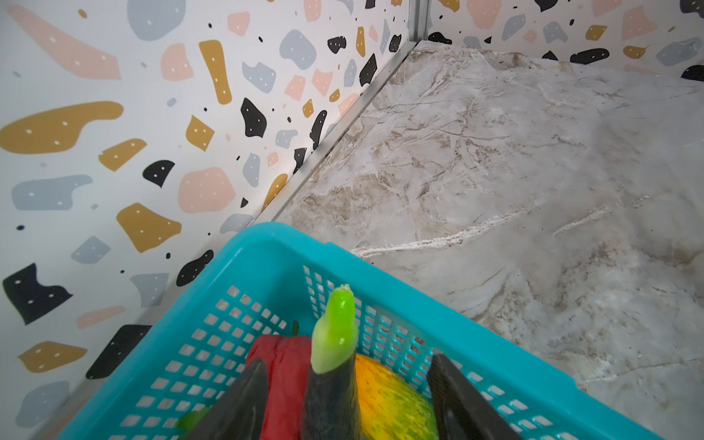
Which side of the red pepper at <283, 366>, right or left, should a spoon go if it must sit between the red pepper at <283, 366> and the corn at <392, 403> in the picture?
Right
If the red pepper at <283, 366> tows the corn at <392, 403> behind it, which way is the pair heading in the image, right or left?
Left
